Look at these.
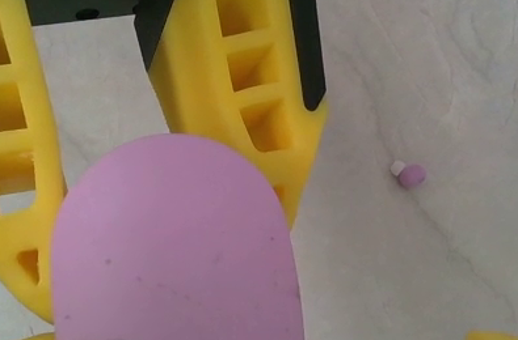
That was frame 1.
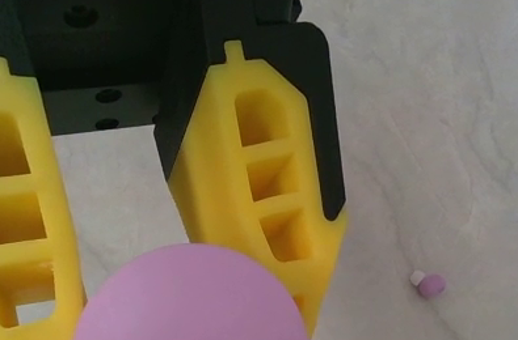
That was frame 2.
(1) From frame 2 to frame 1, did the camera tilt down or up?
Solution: down
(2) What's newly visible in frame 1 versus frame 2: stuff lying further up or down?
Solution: down
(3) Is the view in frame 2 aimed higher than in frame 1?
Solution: yes
